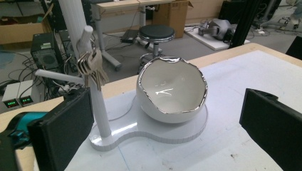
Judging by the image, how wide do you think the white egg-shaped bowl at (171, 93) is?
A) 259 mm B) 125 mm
B) 125 mm
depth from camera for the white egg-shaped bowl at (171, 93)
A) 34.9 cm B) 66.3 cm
A) 34.9 cm
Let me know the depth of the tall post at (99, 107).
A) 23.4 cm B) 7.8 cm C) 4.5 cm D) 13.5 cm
A) 23.4 cm
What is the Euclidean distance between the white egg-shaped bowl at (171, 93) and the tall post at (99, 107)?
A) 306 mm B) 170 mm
B) 170 mm
